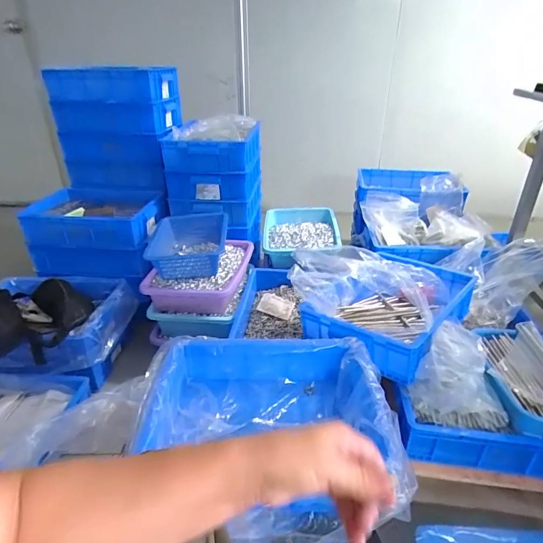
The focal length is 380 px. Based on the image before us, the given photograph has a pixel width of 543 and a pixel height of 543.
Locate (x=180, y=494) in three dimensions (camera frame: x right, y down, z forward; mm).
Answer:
(-72, 178, 302)

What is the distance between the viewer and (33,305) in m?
1.212

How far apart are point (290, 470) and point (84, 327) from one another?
0.924 meters

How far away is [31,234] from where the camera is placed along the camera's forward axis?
127.0cm

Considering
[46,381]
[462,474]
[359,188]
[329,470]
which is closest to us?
[329,470]

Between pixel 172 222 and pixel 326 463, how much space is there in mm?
1146

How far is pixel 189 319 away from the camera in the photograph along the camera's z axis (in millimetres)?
1157

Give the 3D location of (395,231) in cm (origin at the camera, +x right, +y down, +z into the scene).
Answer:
(43.2, -13.8, 131.9)

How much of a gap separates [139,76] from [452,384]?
1370 millimetres

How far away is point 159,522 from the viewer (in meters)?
0.295

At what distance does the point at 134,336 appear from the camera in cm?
136.2

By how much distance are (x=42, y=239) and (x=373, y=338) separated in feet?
3.630

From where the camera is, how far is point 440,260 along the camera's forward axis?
120.7 cm

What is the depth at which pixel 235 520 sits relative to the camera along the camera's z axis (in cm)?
59.9

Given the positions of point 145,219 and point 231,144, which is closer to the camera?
point 231,144

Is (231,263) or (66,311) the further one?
(231,263)

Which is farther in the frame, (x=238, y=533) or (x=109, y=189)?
(x=109, y=189)

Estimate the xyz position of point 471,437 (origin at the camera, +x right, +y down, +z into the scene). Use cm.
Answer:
(40.1, 33.3, 76.1)

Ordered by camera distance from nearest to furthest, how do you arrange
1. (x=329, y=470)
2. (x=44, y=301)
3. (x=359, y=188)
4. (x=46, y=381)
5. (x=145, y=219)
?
(x=329, y=470) → (x=46, y=381) → (x=44, y=301) → (x=145, y=219) → (x=359, y=188)

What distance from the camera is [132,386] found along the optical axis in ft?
3.037

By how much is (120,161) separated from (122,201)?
0.506ft

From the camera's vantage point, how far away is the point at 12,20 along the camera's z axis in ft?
6.087

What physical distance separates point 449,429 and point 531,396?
0.185m
